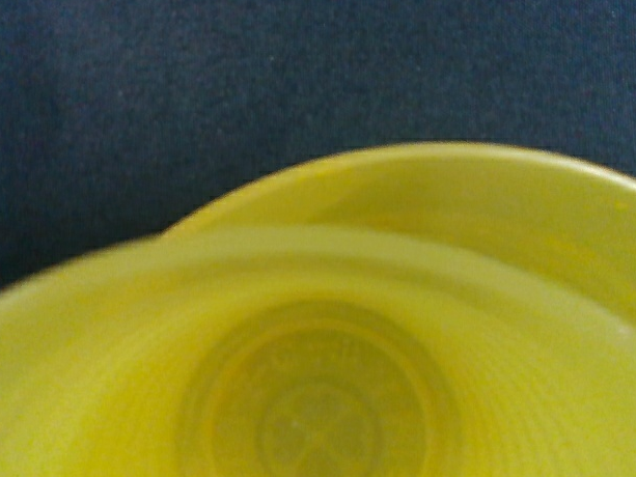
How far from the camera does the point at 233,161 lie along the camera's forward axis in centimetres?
12.6

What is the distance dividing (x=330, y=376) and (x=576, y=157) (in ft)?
0.21

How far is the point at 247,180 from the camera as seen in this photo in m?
0.13

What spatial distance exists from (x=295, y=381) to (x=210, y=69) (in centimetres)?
6.4

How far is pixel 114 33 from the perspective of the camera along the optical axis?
0.415ft

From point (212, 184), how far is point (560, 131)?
0.07 metres

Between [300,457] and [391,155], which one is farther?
[300,457]

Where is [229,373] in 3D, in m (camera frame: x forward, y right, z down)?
(0.122, -0.017, 0.026)

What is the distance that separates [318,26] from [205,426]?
0.08 metres

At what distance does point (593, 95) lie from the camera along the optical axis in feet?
0.41

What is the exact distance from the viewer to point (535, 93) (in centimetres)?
12.5

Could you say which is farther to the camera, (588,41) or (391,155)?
(588,41)

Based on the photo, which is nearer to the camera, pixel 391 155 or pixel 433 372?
pixel 391 155

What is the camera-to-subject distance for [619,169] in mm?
125

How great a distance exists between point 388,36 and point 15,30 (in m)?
0.07

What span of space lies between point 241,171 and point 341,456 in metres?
0.06

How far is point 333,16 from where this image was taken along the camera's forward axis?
0.13 m

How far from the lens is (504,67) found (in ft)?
0.41

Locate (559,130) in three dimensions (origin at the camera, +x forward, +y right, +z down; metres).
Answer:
(0.125, 0.048, -0.021)

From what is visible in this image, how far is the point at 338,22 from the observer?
126 millimetres

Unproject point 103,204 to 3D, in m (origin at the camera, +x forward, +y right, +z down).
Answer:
(0.127, -0.043, -0.007)
